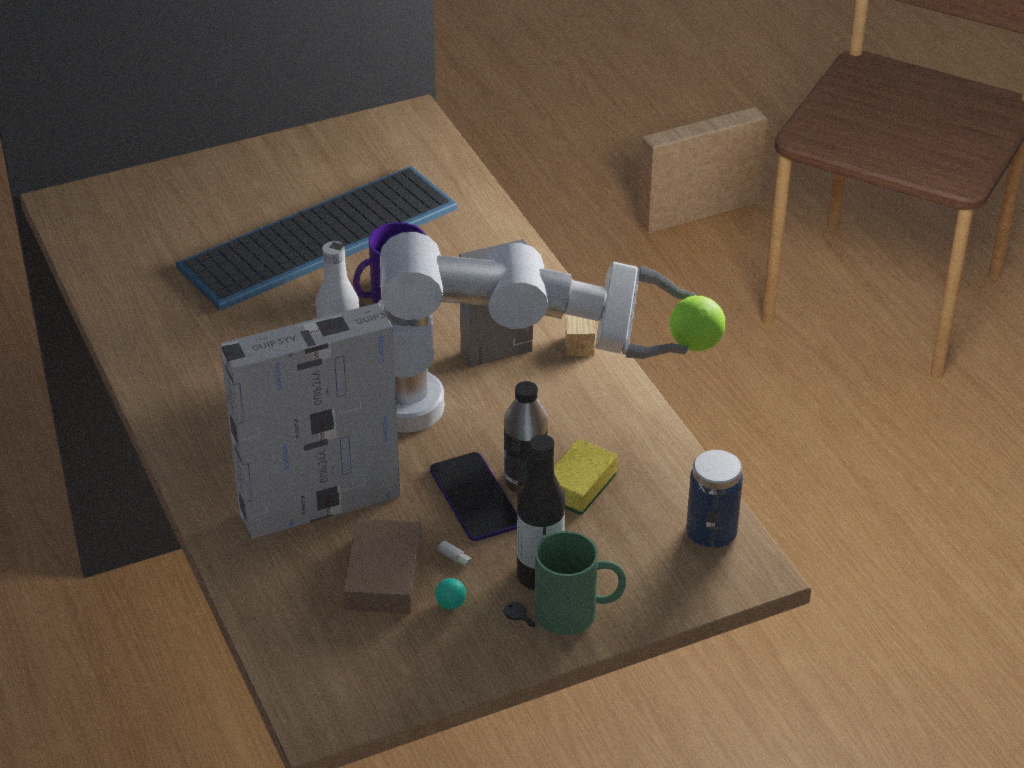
Input: What's the camera depth reading for pixel (389, 270)?
Output: 277 centimetres
Input: What is the distance between the ball at pixel (450, 593) and the bottle at pixel (538, 507), measured point to point?
Output: 16 centimetres
Input: The ball at pixel (450, 593) — depth?
Output: 265 centimetres
Input: Can you tell me which is farther away, pixel (206, 279) or the mug at pixel (570, 582)?
Output: Pixel (206, 279)
Input: What depth does the camera see the bottle at pixel (538, 507) at?
Output: 261 centimetres
